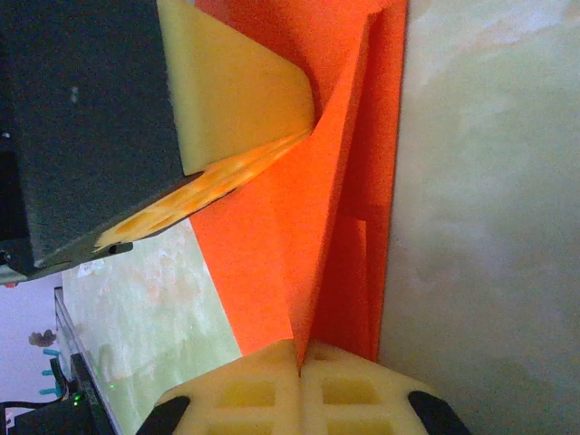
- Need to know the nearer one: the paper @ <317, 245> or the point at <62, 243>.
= point at <62, 243>
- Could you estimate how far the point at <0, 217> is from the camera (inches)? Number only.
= 3.0
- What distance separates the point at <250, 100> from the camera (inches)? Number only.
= 3.0
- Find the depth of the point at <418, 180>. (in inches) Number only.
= 2.9
